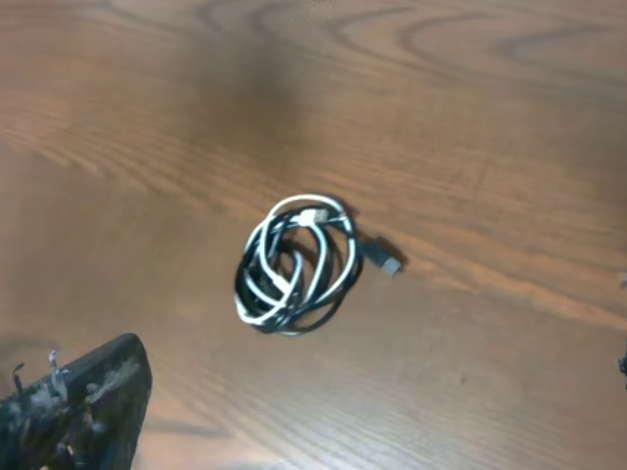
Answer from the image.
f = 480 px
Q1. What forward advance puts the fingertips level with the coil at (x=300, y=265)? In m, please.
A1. Something like 0.291 meters.

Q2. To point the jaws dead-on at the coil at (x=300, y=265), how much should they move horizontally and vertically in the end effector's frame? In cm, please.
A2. It's 6.8 centimeters to the left and 15.5 centimeters down in the gripper's frame.

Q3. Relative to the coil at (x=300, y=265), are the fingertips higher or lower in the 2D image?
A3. In the 2D image, the fingertips appear lower than the coil at (x=300, y=265).

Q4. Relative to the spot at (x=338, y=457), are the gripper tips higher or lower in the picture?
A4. The gripper tips are higher in the picture.

